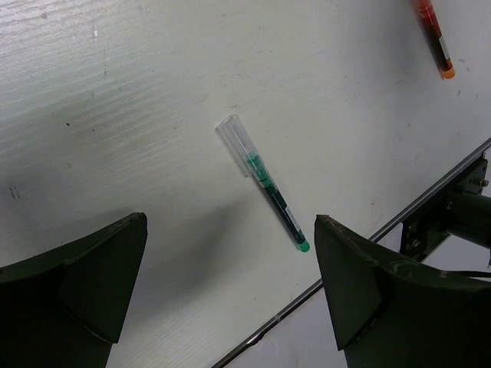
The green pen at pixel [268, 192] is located 7 cm from the end effector's fingertips.
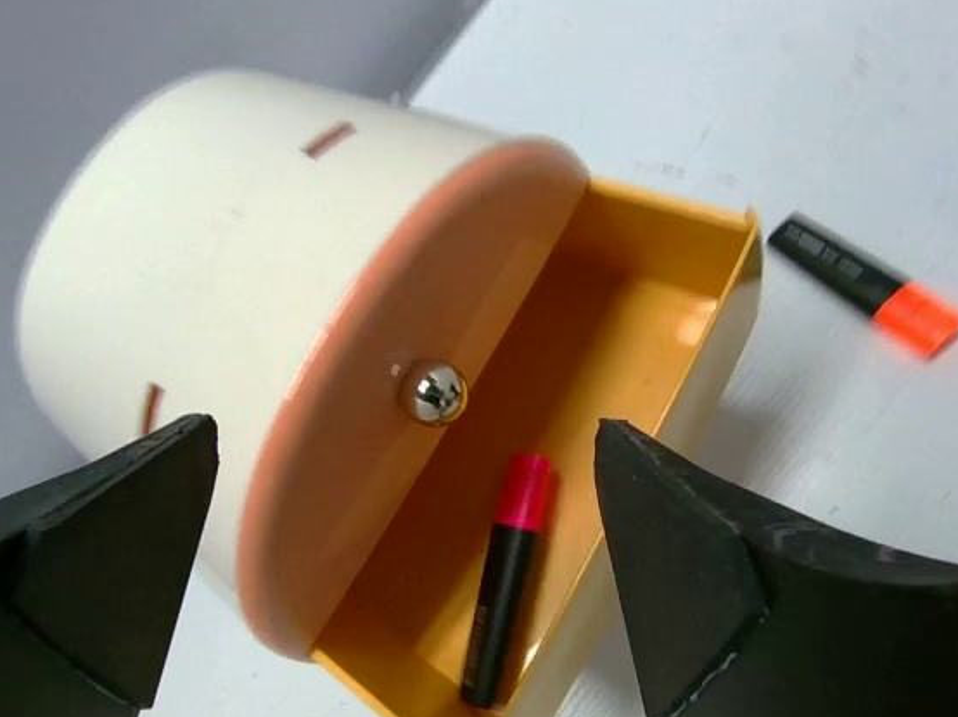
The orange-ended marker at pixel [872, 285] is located 33 cm from the end effector's fingertips.
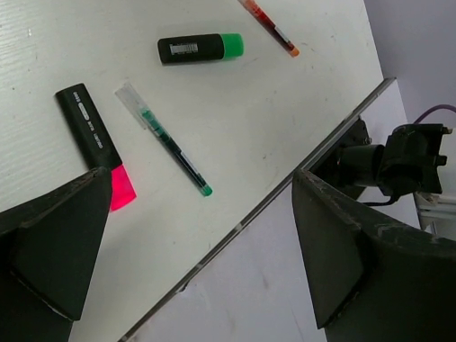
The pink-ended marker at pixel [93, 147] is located 16 cm from the end effector's fingertips.
